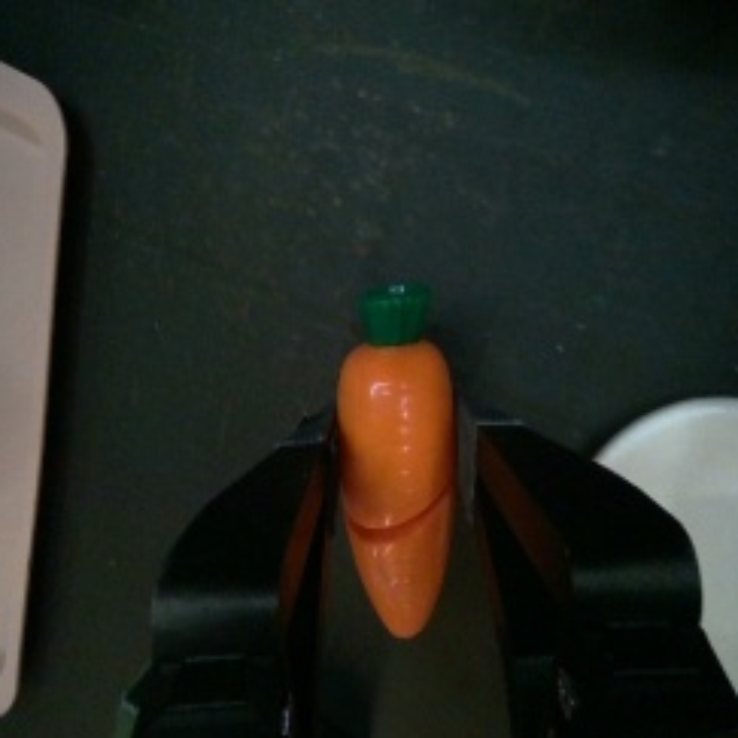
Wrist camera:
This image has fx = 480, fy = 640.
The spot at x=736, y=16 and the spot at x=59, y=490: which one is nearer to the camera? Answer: The spot at x=736, y=16, by the look of it.
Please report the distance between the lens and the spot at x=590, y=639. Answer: Its depth is about 0.070 metres.
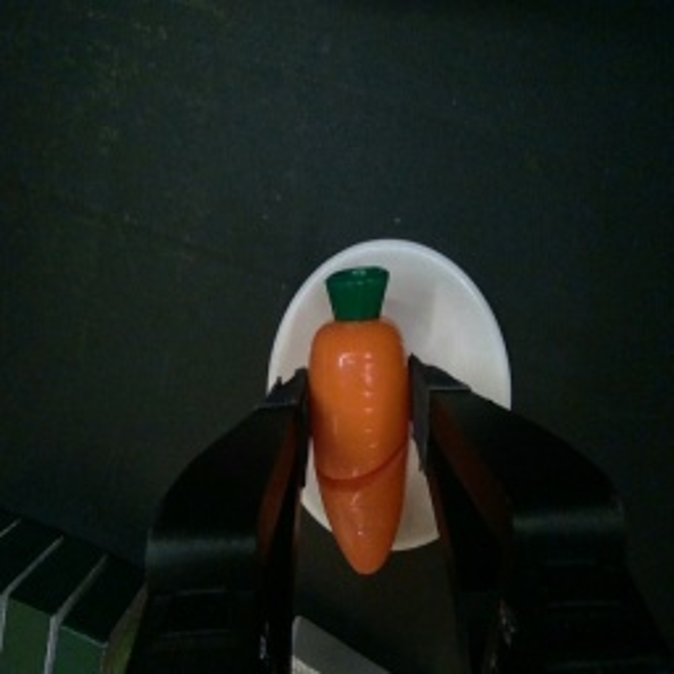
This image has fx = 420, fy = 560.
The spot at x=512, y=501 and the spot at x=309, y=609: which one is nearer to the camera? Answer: The spot at x=512, y=501, by the look of it.
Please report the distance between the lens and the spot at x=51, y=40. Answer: Its depth is about 0.171 metres.
